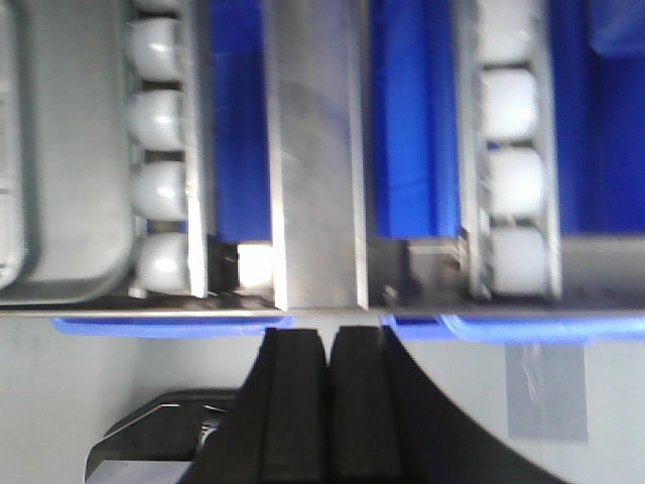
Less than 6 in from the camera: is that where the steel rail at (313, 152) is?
No.
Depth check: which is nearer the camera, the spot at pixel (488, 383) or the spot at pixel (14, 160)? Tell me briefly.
Going with the spot at pixel (14, 160).
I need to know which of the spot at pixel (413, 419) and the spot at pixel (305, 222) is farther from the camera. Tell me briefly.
The spot at pixel (305, 222) is the farther one.
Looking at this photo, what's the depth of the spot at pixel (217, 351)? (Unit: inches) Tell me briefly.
Around 37.6 in.
